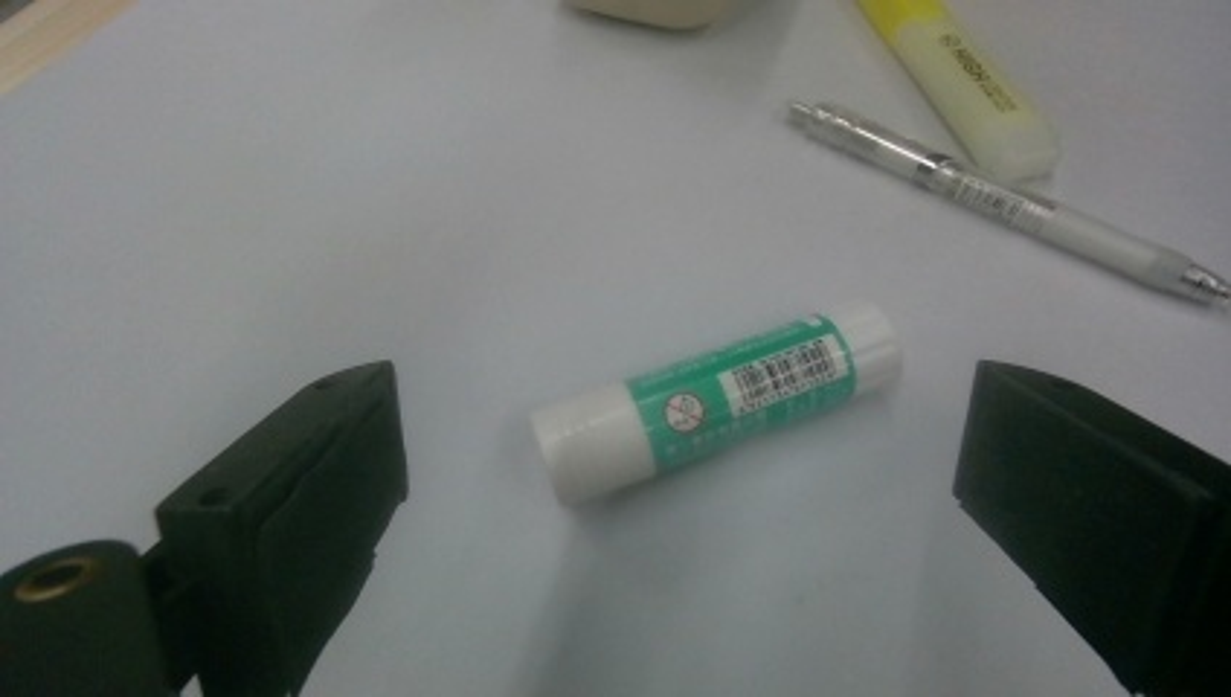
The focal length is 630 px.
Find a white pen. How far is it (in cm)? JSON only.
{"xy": [1032, 213], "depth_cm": 19.9}
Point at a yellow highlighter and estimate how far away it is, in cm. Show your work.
Position in the image: (1005, 137)
Edges: (932, 105), (989, 55)
Size in the image = √((989 - 932)² + (105 - 55)²) = 76 px
Real size ≈ 2.7 cm
Distance from the camera = focal length · real size / size in the image = 630 · 2.7 / 76 = 22.4 cm
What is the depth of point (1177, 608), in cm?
6.3
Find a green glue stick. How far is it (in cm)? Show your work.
Position in the image: (631, 431)
Edges: (547, 460), (896, 341)
Size in the image = √((896 - 547)² + (460 - 341)²) = 369 px
Real size ≈ 9.3 cm
Distance from the camera = focal length · real size / size in the image = 630 · 9.3 / 369 = 15.9 cm
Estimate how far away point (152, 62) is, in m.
0.28
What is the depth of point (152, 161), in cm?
24.3
